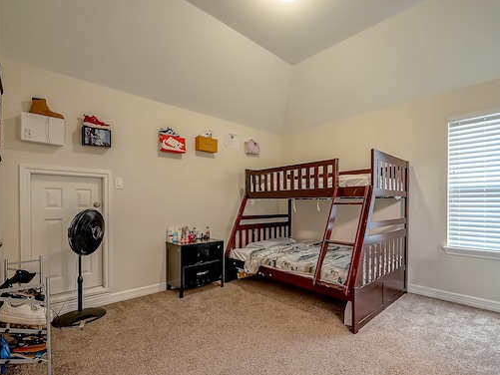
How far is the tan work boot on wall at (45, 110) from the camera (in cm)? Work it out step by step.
Opposite edges: (28, 110), (64, 117)
True size ≈ 33.9 cm
Apparent size = √((64 - 28)² + (117 - 110)²) = 37 px
Focal length ≈ 270 px
Distance = focal length · true size / apparent size = 270 · 33.9 / 37 = 247.4 cm
